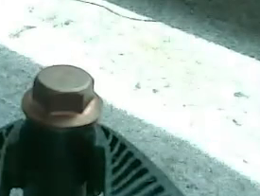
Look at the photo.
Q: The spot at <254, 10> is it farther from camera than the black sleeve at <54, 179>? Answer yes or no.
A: yes
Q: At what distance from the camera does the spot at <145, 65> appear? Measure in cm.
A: 35 cm or so.
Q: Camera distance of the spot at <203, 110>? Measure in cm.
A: That's 32 cm.
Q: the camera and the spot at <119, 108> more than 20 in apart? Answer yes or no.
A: no
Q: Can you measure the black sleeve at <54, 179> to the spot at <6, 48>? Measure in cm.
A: Roughly 25 cm.
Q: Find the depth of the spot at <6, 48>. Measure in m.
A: I'd estimate 0.35 m.
